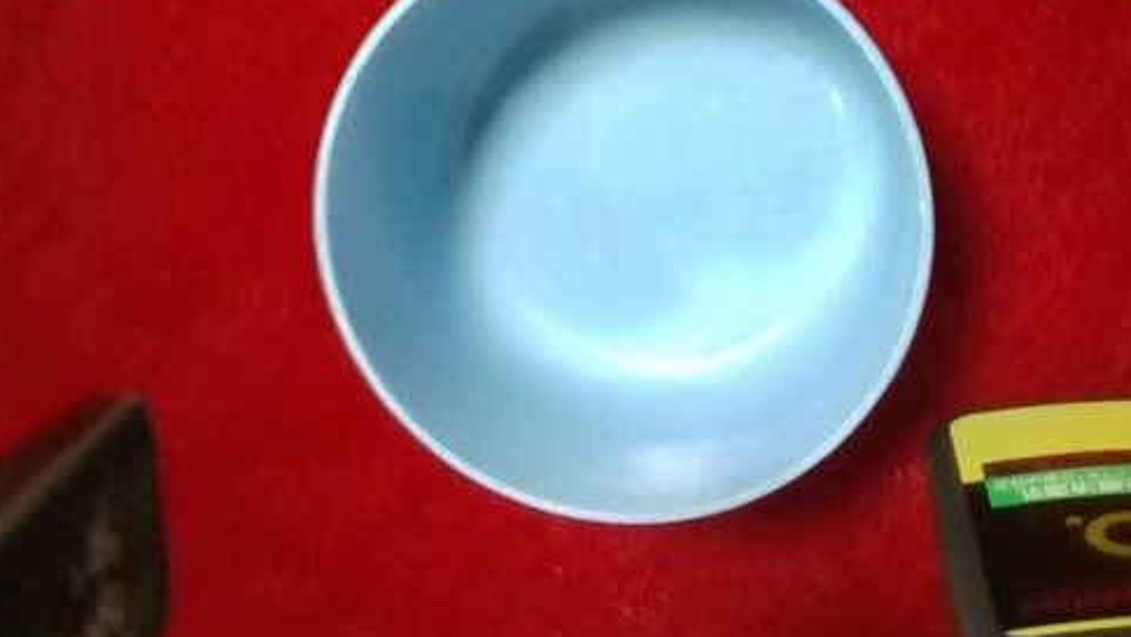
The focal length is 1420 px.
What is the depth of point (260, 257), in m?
0.320
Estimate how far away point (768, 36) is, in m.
0.292
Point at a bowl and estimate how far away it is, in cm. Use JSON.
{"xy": [626, 215], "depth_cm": 30.3}
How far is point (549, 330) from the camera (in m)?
0.308
